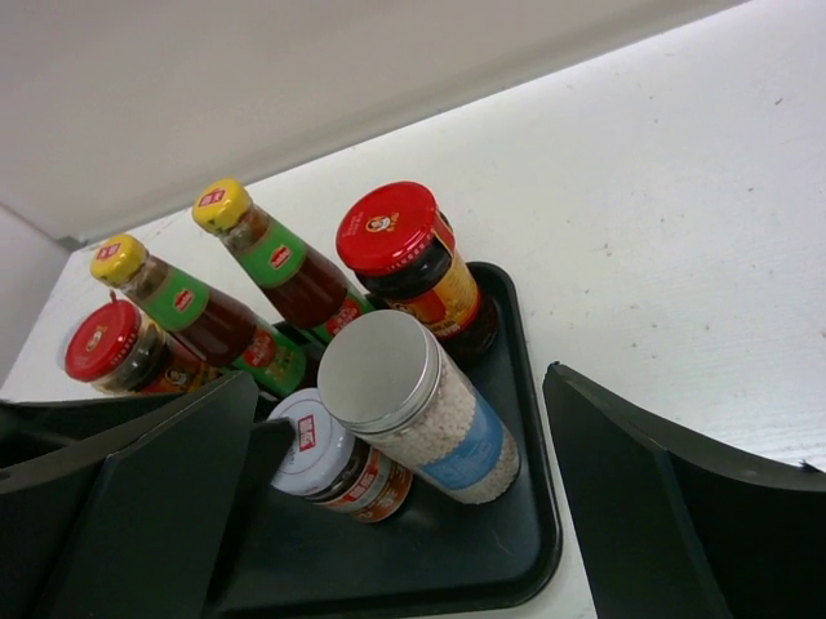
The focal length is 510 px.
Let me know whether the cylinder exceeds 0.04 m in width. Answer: yes
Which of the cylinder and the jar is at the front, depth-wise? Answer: The cylinder, by the look of it.
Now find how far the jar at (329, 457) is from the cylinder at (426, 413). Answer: Roughly 0.082 m.
